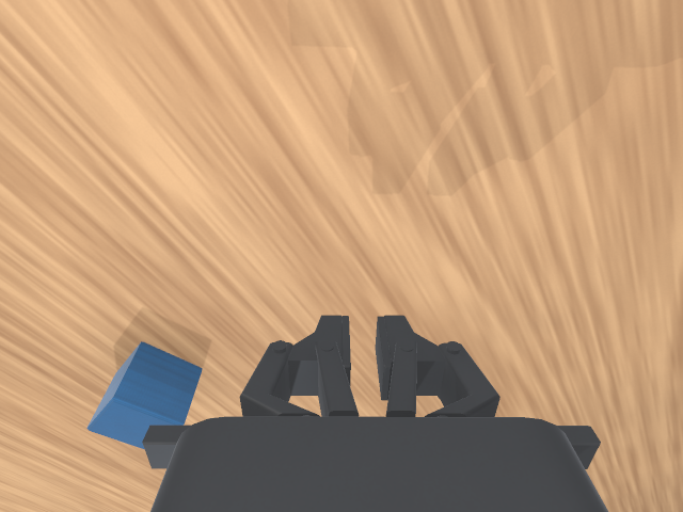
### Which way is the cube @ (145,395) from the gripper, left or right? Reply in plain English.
Relative to my fingers, the cube @ (145,395) is on my left.

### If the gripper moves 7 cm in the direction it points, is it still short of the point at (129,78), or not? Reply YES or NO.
NO.

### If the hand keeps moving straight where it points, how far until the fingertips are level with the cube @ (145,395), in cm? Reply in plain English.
Ignoring sideways offset, the cube @ (145,395) is ahead of the fingertips along the gripper's axis by 2.9 cm.

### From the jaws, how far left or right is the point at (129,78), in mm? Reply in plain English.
The left-right offset of the point at (129,78) with respect to the end effector is 81 mm left.

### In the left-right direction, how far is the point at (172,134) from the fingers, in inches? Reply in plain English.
The side offset from the fingertips to the point at (172,134) works out to 2.8 in left.

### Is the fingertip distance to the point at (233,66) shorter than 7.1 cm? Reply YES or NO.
NO.

